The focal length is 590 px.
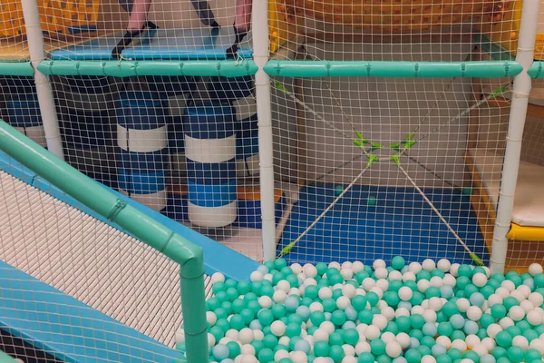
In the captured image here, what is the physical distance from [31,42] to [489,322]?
9.16 feet

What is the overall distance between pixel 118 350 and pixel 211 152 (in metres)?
1.35

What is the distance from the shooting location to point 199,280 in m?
1.63

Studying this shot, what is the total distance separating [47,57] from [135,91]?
53cm

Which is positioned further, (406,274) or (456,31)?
(456,31)

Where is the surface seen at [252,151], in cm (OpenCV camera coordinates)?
(-12, -19, 378)

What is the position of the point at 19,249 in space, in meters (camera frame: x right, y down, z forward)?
(-1.23, 0.33, 2.89)

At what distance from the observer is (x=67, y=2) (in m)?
3.50

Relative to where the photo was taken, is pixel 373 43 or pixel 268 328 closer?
pixel 268 328

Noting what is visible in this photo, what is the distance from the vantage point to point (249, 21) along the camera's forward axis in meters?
3.16

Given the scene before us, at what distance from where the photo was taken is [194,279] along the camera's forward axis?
1623 millimetres

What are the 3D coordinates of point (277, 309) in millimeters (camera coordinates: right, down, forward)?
(29, 631, 2932)

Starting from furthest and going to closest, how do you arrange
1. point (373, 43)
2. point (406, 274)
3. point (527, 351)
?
point (373, 43) > point (406, 274) > point (527, 351)

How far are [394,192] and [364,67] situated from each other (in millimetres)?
1433

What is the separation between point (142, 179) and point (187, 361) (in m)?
2.05

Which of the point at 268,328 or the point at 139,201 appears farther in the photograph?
the point at 139,201

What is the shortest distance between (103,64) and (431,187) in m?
2.34

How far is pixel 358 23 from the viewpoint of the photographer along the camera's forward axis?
10.0 ft

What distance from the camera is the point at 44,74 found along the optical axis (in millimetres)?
3312

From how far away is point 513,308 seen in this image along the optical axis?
288 cm

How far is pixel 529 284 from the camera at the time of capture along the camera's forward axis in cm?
312

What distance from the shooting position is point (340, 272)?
3268 mm

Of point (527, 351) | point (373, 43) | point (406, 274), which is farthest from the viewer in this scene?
point (373, 43)
